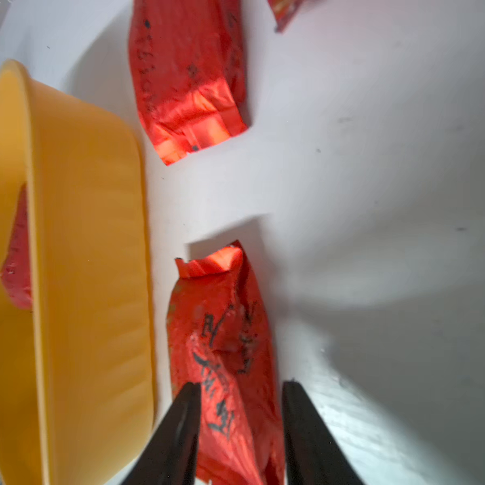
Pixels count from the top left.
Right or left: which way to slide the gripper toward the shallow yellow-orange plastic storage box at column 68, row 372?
left
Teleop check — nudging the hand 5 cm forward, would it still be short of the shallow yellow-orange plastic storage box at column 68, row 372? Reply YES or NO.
NO.
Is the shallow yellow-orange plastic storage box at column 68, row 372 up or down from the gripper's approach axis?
Down.
